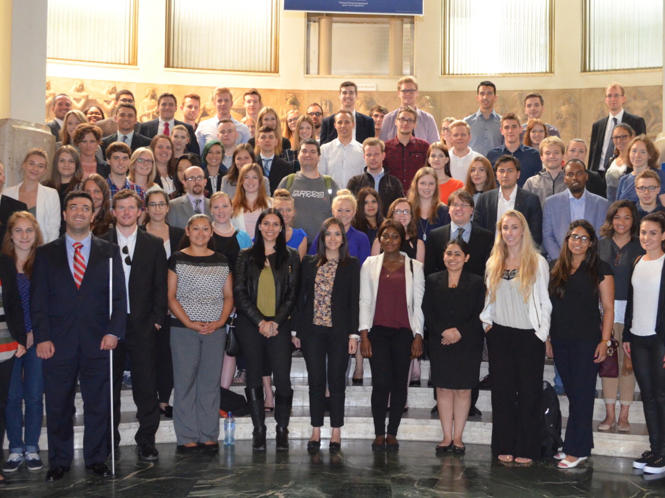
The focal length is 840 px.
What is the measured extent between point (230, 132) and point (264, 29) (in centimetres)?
729

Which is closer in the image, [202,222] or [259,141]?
[202,222]

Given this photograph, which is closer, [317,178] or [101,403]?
[101,403]

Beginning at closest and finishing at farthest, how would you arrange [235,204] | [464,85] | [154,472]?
[154,472] < [235,204] < [464,85]

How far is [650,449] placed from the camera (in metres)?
5.80

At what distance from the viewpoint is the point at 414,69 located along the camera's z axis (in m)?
14.6

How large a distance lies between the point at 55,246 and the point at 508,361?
3.17 metres

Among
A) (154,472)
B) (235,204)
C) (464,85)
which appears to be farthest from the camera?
(464,85)

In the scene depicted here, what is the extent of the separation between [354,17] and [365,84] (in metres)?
1.19

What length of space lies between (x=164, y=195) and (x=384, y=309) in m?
1.84

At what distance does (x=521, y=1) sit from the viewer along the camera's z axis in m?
14.6

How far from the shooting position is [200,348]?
20.3ft

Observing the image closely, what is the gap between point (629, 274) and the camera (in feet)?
20.0

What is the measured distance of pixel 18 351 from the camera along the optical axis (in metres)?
5.30

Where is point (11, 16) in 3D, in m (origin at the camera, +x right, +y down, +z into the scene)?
(-3.01, -2.19, 8.01)

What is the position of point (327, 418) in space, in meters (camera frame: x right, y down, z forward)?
(-0.04, 1.40, 6.89)

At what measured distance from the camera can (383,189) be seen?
751cm

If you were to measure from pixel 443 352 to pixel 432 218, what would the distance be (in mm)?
1368

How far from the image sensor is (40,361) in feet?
18.6

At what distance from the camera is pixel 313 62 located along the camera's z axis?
1465 cm

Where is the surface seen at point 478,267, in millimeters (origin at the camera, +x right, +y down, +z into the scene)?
(1155, 144, 6583)

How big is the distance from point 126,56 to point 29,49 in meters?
6.45

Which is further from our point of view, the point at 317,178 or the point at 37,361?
the point at 317,178
